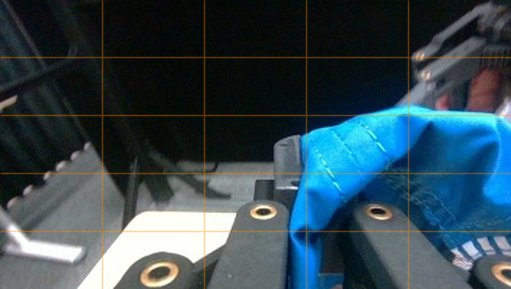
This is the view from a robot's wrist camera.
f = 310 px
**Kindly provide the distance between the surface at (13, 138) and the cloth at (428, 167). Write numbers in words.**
two hundred forty-five centimetres

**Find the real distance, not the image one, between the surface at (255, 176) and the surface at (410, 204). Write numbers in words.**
one hundred fifty-four centimetres

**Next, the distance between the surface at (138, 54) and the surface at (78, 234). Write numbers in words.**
ninety-five centimetres

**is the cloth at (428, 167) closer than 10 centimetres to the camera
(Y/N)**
Y

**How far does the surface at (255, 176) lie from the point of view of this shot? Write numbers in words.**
one hundred sixty-two centimetres

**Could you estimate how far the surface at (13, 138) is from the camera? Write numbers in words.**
two hundred centimetres

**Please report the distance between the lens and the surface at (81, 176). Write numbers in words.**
two hundred fourteen centimetres

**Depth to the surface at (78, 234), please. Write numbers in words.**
one hundred sixty centimetres

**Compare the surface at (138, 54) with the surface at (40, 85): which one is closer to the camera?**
the surface at (40, 85)

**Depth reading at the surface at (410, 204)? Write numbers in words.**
nine centimetres

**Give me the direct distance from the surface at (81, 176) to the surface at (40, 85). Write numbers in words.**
one hundred seventeen centimetres

